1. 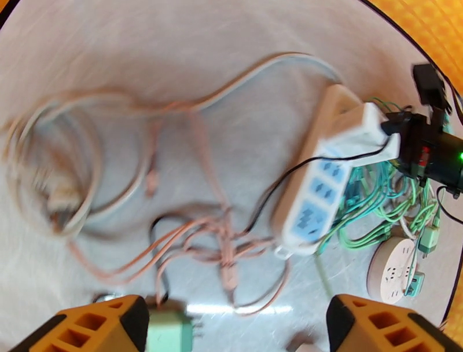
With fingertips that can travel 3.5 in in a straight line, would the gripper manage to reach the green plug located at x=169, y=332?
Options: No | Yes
No
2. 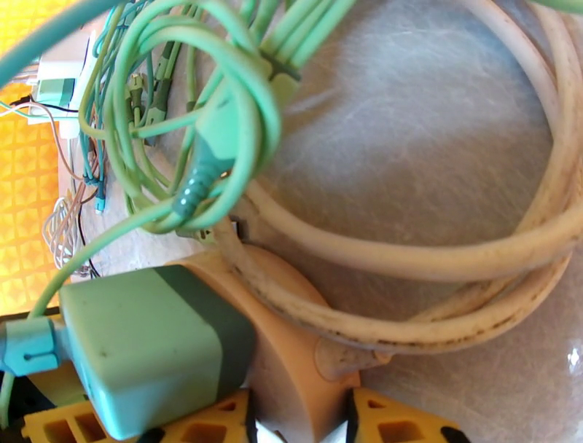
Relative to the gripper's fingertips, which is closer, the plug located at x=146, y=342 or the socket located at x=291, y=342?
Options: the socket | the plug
the socket
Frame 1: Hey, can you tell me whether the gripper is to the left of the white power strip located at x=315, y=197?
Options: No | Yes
Yes
